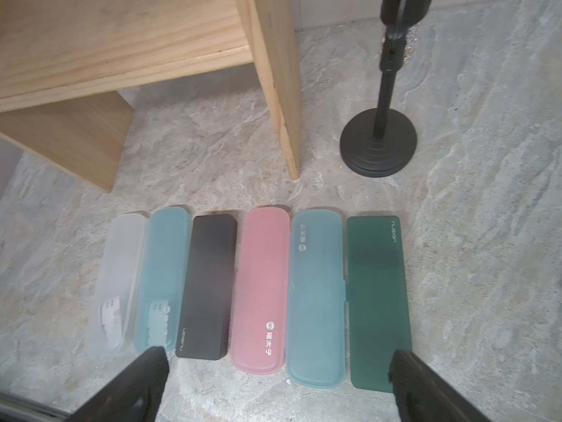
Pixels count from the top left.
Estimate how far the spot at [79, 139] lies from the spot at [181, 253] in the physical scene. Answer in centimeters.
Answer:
About 27.5 cm apart.
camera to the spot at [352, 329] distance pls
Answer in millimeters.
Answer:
The camera is 294 mm from the spot at [352, 329].
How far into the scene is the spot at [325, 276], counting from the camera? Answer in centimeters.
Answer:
Maybe 32.2 cm.
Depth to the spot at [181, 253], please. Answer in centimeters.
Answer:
Roughly 39.1 cm.
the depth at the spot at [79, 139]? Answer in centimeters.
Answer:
I'd estimate 42.9 cm.
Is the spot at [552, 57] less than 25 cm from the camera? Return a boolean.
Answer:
false
